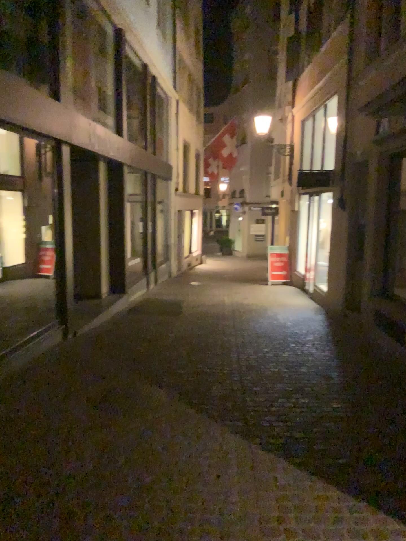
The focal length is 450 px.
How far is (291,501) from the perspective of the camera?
8.64 ft

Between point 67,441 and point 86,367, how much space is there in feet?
5.34

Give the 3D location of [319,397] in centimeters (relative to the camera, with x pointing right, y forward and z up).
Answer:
(109, 422, -124)

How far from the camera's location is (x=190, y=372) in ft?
16.3

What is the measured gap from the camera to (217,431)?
3541 millimetres

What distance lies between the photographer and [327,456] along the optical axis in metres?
3.15

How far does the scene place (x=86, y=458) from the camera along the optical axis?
120 inches

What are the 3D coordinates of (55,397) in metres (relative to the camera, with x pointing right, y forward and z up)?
(-1.32, 4.07, -1.19)

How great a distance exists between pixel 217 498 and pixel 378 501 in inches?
36.9

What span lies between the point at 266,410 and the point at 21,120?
372 cm

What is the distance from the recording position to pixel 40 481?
2.75 metres

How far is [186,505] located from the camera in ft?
8.44

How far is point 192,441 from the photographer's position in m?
3.35

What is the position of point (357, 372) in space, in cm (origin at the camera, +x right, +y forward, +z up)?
(167, 486, -115)

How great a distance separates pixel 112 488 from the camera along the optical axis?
2713mm
